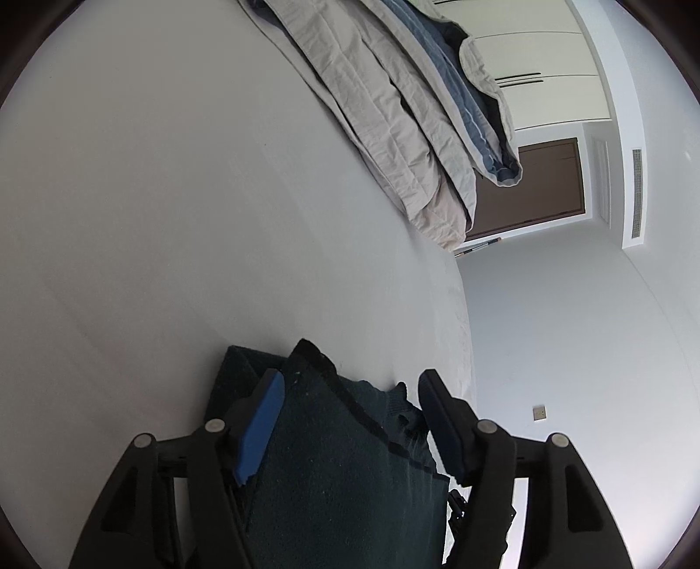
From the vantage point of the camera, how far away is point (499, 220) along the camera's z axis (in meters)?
2.355

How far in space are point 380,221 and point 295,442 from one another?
1.138 ft

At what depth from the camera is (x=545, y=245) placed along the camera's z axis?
2069mm

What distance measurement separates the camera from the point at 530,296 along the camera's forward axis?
1844mm

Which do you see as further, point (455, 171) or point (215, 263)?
point (455, 171)

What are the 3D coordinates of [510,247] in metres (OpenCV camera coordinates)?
(1.620, -0.548, 2.323)

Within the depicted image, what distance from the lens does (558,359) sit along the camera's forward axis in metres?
1.374

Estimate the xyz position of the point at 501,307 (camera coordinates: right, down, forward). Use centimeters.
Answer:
(122.8, 5.5, 193.4)

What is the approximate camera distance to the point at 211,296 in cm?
12.8

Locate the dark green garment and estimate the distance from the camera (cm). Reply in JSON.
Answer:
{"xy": [346, 473], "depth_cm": 16.8}

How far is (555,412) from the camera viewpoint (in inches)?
46.00

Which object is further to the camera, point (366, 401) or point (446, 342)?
point (446, 342)

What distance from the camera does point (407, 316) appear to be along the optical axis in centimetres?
41.0

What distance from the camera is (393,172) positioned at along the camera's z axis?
0.422 metres

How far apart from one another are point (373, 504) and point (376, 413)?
0.088 m

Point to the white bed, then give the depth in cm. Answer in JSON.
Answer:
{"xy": [175, 219], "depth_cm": 11.4}

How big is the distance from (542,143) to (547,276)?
1268 mm

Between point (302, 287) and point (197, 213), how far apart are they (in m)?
0.097

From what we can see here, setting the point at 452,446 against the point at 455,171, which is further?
the point at 455,171
